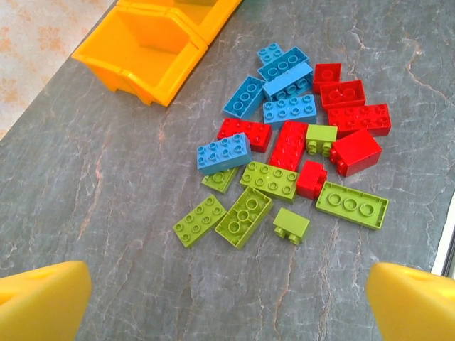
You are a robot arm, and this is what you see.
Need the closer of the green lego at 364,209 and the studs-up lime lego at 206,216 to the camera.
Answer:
the green lego
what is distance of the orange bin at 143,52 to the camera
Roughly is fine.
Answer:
0.51 meters
